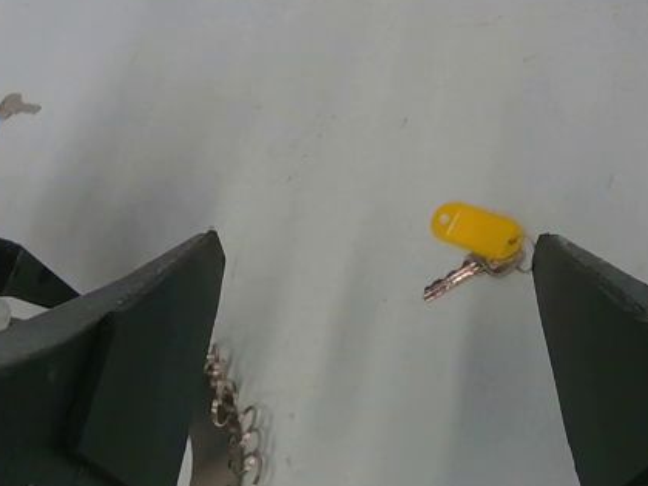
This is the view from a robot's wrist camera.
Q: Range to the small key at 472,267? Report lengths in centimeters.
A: ~29.2 cm
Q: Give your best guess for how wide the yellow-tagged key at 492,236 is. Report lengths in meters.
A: ~0.021 m
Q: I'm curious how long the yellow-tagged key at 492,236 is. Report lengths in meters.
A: ~0.047 m
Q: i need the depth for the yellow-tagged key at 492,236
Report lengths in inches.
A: ~11.5 in
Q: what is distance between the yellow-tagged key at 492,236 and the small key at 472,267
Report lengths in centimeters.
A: ~1.8 cm
